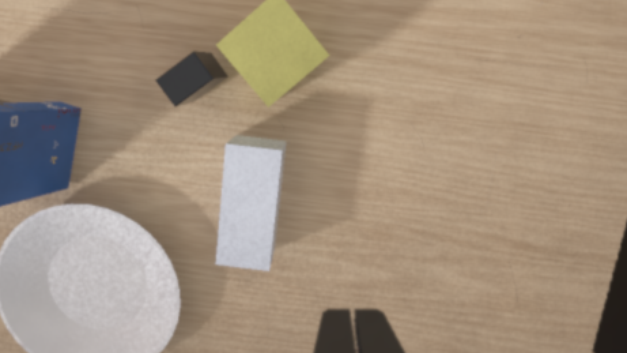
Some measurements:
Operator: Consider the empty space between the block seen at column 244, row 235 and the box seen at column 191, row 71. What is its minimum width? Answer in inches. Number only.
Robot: 1.5
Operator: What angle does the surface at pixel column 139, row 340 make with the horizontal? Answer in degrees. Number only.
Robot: 34
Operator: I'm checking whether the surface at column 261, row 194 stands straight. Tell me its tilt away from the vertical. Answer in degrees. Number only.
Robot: 90
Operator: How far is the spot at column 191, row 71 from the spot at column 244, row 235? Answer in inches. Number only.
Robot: 4.6
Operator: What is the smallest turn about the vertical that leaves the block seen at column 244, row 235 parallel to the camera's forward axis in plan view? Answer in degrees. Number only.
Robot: 3
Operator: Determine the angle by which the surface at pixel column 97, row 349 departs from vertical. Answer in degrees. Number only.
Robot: 57
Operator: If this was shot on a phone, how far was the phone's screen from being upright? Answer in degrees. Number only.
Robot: 76
